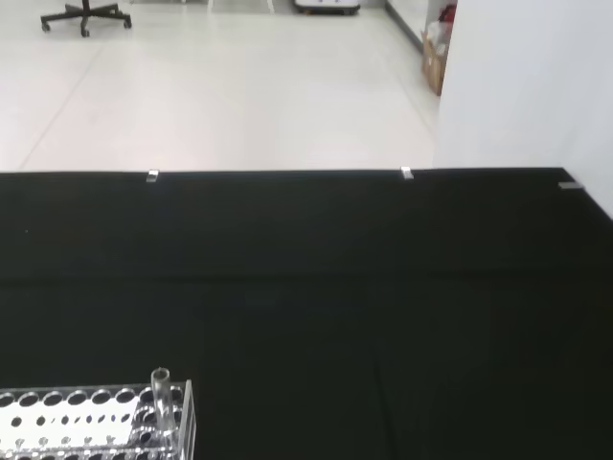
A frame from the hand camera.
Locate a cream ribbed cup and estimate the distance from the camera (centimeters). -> I can't see the cream ribbed cup here.
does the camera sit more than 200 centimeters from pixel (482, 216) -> no
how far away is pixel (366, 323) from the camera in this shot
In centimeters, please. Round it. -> The depth is 81 centimeters.
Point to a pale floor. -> (240, 85)
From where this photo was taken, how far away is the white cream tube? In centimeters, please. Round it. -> No white cream tube in view, so I can't say.
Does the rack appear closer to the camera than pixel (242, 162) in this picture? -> yes
